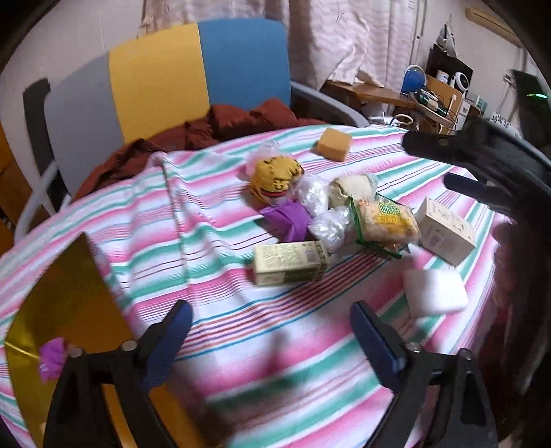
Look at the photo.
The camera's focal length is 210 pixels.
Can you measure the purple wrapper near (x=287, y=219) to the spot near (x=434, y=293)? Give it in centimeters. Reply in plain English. The actual distance between the purple wrapper near (x=287, y=219) and the spot near (x=434, y=293) is close to 19.3cm.
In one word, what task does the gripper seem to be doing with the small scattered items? Sorting
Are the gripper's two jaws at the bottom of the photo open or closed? The gripper's jaws are open.
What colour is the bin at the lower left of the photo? The bin is a brownish-yellow colour.
